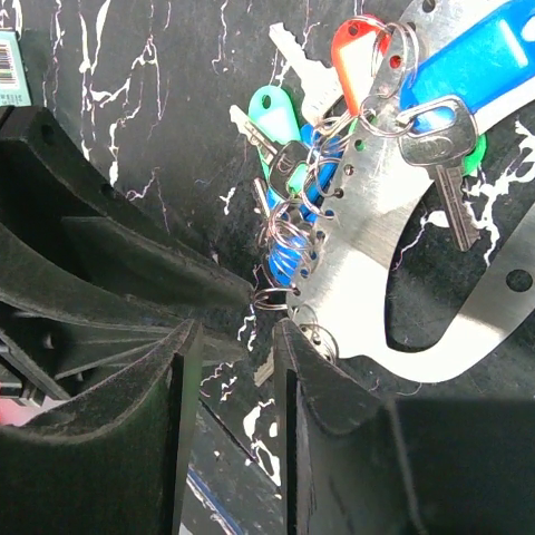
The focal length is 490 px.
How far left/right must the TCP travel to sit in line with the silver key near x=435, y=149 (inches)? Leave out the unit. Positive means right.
2.6
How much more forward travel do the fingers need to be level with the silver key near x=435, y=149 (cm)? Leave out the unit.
5.2
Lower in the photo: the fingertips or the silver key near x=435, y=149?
the fingertips
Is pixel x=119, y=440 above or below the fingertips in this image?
below
